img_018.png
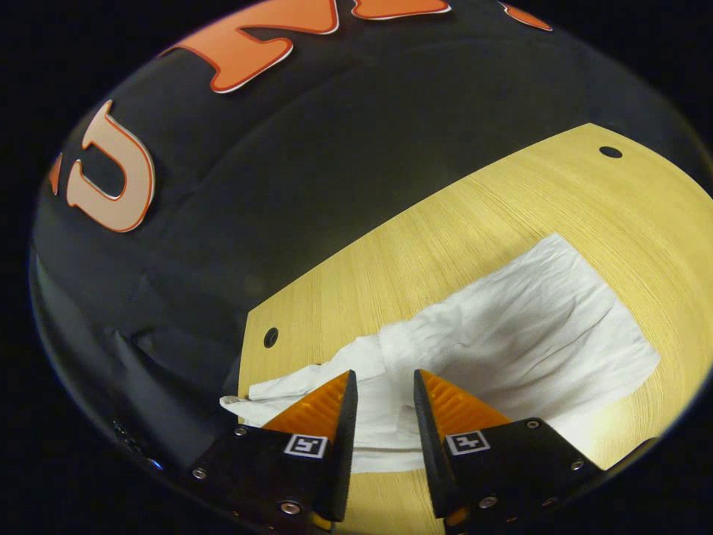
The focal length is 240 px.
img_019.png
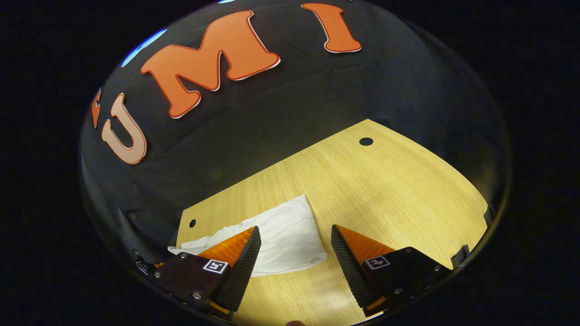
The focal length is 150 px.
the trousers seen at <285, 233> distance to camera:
31 centimetres
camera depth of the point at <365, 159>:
44 centimetres
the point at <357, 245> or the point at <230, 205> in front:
The point at <357, 245>
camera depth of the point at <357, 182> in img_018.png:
37 centimetres
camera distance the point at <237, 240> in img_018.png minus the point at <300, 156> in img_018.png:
10 centimetres
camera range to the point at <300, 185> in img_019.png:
48 centimetres
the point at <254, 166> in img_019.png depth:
58 centimetres
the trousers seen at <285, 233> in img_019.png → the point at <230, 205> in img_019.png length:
31 centimetres
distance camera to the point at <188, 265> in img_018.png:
42 centimetres
